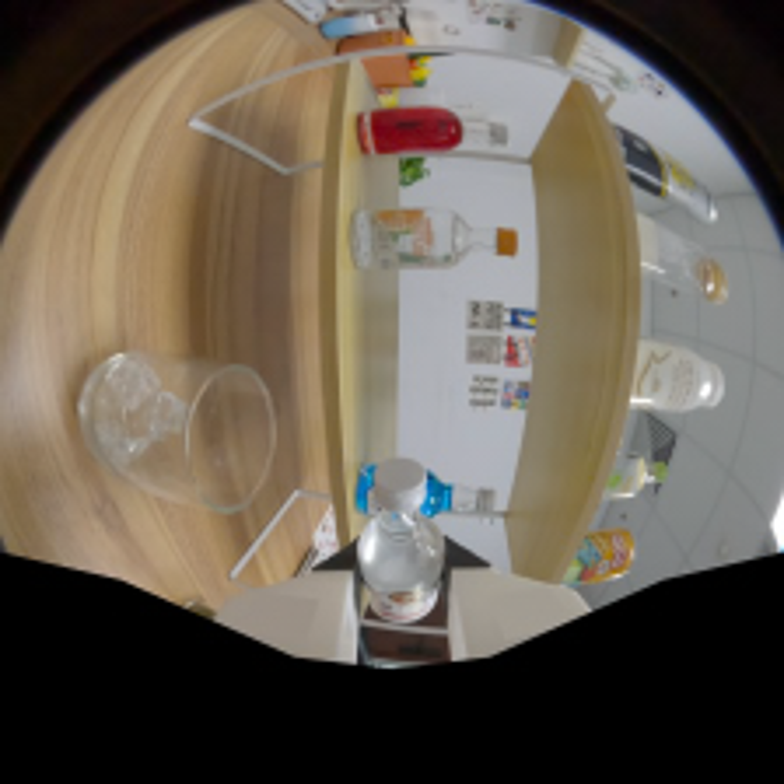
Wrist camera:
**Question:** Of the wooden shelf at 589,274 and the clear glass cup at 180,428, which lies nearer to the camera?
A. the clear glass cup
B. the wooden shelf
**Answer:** A.

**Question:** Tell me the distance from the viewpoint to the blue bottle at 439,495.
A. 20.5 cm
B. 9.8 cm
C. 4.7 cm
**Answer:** A.

